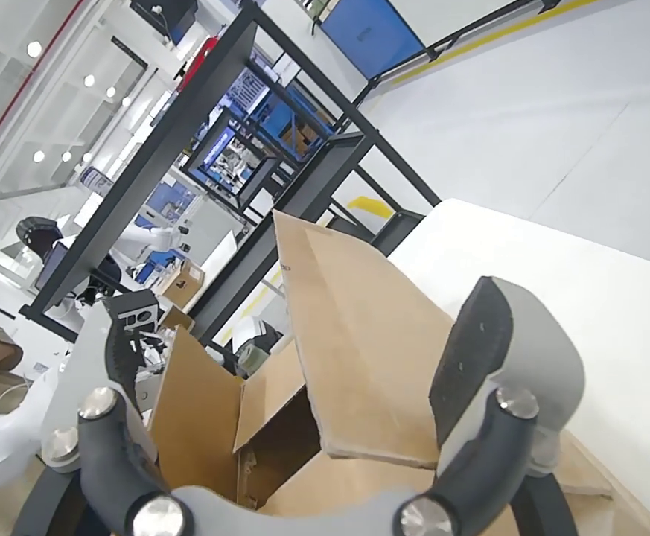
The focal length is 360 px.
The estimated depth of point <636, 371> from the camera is 11.5 inches.
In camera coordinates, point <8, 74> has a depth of 152.8 inches.
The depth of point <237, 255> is 39.7 inches.
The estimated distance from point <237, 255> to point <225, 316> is 9.9 inches.
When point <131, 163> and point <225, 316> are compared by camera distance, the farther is point <225, 316>.
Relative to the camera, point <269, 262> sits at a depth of 30.8 inches.
